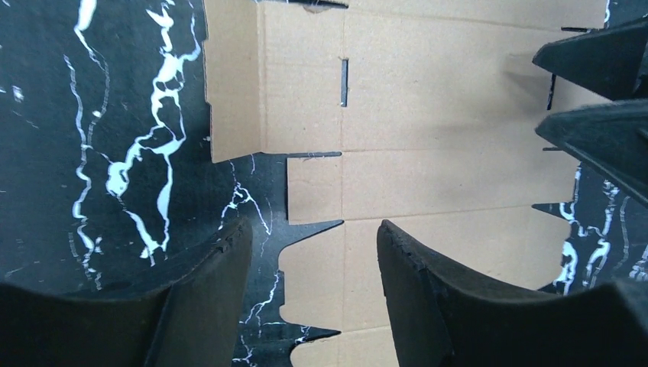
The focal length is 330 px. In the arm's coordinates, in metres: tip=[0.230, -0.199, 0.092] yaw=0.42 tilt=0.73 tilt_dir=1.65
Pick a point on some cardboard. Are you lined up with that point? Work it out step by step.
Cardboard: at (444, 168)
Spot straight below the gripper: (281, 191)
Offset right in the image ≈ 0.123 m
Offset up in the image ≈ 0.012 m
Image right, in the arm's axes = (cos(yaw), sin(yaw)) = (cos(0.42), sin(0.42)) = (0.913, 0.408)
Image up, in the arm's axes = (-sin(yaw), cos(yaw)) = (-0.408, 0.913)
Move = offset right × image right + offset up × image up = 0.123 × (0.913, 0.408) + 0.012 × (-0.408, 0.913) = (0.107, 0.061) m
New position = tip + move = (0.230, -0.199) + (0.107, 0.061) = (0.337, -0.138) m
Distance to move = √(0.107² + 0.061²) = 0.123 m
Lined up (within 0.02 m)? 0.123 ≥ 0.02, so no
